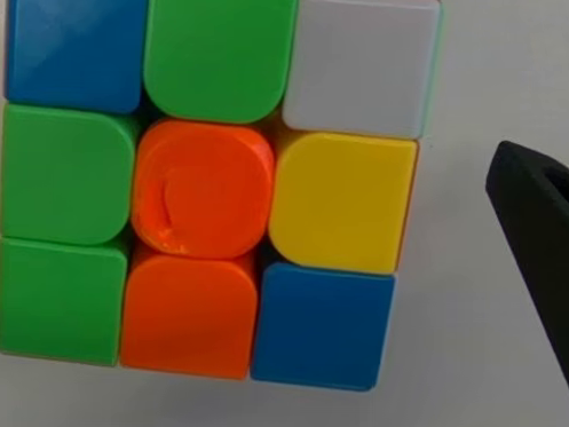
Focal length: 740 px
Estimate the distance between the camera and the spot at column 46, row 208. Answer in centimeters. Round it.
Maybe 10 cm.
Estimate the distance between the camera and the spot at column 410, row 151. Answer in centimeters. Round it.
Maybe 10 cm.
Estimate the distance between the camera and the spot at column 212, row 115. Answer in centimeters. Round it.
Maybe 10 cm.
